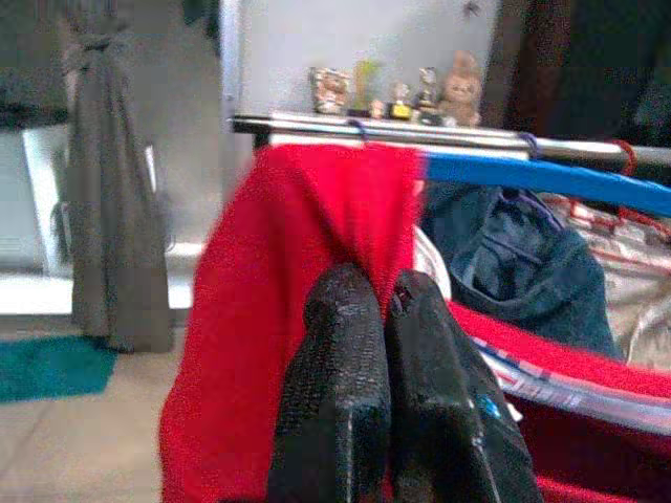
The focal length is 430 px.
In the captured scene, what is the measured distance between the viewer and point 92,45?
1.088 metres

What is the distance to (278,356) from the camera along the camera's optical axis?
0.381 ft

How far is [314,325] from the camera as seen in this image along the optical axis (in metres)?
0.071

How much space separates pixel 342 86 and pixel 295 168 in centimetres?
124.7

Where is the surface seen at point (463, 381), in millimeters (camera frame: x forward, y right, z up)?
(63, 19, -19)

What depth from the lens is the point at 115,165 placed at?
1.155 meters

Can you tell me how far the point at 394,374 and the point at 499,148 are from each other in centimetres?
66.5

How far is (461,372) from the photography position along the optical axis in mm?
64

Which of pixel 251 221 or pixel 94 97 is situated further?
pixel 94 97

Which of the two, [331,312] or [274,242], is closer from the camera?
[331,312]

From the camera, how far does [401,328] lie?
73mm

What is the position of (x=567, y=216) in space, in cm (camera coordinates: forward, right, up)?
(75.8, 41.3, 6.2)

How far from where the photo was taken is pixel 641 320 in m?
0.708

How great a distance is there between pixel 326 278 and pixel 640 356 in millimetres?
837

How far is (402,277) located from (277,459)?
0.132 ft

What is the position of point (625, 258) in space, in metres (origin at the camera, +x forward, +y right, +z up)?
(0.711, 0.486, -0.012)

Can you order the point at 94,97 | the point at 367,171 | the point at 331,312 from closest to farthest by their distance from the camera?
the point at 331,312, the point at 367,171, the point at 94,97

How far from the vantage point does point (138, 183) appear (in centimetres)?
118.8

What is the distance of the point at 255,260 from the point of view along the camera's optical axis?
0.119 m

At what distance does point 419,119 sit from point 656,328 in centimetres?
70.1

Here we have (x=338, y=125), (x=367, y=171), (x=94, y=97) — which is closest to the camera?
(x=367, y=171)

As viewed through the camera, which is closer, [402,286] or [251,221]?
[402,286]

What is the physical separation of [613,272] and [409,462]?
813mm
